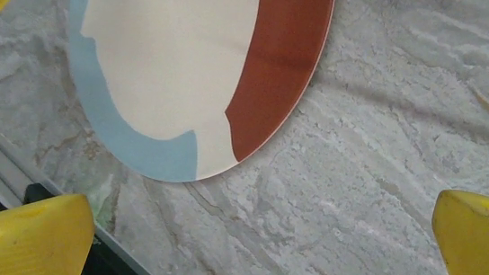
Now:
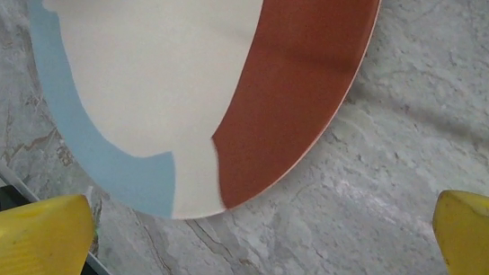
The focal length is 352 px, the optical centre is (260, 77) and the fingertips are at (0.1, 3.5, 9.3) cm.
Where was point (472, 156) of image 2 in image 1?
[388, 115]
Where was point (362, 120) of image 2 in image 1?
[318, 97]
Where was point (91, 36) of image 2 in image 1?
[121, 51]
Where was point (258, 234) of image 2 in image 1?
[245, 194]
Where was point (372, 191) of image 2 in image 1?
[326, 149]
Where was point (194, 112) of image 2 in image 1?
[205, 102]
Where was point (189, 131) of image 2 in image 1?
[200, 117]
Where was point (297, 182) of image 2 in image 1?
[274, 149]
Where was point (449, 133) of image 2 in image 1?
[374, 100]
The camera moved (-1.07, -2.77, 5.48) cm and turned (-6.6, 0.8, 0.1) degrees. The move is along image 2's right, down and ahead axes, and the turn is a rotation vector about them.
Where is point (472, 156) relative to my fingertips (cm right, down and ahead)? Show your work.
Same point in image 1: (388, 115)
Lens distortion: small
Corrected for the turn = (388, 115) rotated by (6.6, -0.8, -0.1) degrees = (382, 74)
Parallax in x = 382 − 472 = -90 px
Pixels from centre = 382 − 260 = 122 px
Depth = (focal length × move right − pixels from centre × move ahead) / parallax = (352 × (-1.07) − 122 × 5.48) / (-90) = (-376.64 − 668.56) / (-90) = -1045.2 / (-90) = 11.6 cm
Right of the camera = (x − centre x) × depth / focal length = (472 − 260) × 11.6 / 352 = 7.0 cm
Down from the camera = (y − centre y) × depth / focal length = (156 − 77) × 11.6 / 352 = 2.6 cm
Offset = (right, down, depth) − fingertips = (7.0, 2.6, 11.6) − (0.1, 3.5, 9.3) = (6.9, -0.9, 2.3) cm
Is that point where the fingertips would close? no
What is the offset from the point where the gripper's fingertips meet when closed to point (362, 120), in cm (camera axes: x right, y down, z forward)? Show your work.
Same point in image 1: (318, 97)
Lens distortion: small
Corrected for the turn = (318, 97) rotated by (6.6, -0.8, -0.1) degrees = (313, 56)
Parallax in y = 56 − 120 = -64 px
Pixels from centre = 56 − 77 = -21 px
Depth = (focal length × move down − pixels from centre × move ahead) / parallax = (352 × (-2.77) − (-21) × 5.48) / (-64) = (-975.04 − (-115.08)) / (-64) = -859.96 / (-64) = 13.4 cm
Right of the camera = (x − centre x) × depth / focal length = (362 − 260) × 13.4 / 352 = 3.9 cm
Down from the camera = (y − centre y) × depth / focal length = (120 − 77) × 13.4 / 352 = 1.6 cm
Offset = (right, down, depth) − fingertips = (3.9, 1.6, 13.4) − (0.1, 3.5, 9.3) = (3.8, -1.9, 4.1) cm
Is that point where the fingertips would close? no
